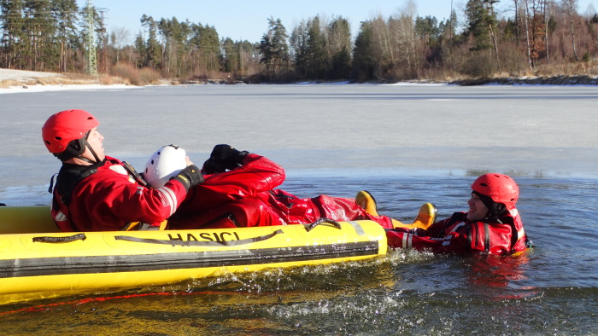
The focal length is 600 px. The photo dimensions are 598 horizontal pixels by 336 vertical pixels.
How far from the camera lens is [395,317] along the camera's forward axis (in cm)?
305

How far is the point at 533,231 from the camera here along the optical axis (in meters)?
4.88

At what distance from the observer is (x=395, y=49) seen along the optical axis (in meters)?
61.5

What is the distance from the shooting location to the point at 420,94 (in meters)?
25.4

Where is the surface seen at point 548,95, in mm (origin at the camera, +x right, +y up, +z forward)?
(8781, 2567, 21141)

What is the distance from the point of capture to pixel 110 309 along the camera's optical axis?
3293 millimetres

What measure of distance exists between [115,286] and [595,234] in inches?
141

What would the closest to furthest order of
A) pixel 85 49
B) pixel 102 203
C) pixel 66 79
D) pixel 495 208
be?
pixel 102 203
pixel 495 208
pixel 66 79
pixel 85 49

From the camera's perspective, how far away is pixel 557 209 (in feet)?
17.9

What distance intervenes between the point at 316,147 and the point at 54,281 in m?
6.04

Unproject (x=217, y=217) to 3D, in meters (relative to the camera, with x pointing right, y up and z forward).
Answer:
(-0.52, -0.32, 3.86)

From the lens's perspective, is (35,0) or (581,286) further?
(35,0)

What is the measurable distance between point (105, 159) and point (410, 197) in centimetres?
330

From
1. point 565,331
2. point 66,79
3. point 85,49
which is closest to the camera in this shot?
point 565,331

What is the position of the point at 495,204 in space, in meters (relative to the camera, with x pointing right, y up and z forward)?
(1.35, -0.25, 4.13)

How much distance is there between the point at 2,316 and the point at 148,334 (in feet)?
2.88

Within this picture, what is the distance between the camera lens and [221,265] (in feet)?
11.8

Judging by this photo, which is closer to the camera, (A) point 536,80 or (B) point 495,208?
(B) point 495,208

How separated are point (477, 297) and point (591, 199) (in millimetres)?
2971

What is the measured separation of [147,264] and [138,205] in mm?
384

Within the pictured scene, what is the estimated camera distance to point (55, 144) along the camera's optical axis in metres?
3.35

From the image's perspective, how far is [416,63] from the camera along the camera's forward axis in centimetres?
5738

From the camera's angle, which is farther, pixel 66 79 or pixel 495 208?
pixel 66 79
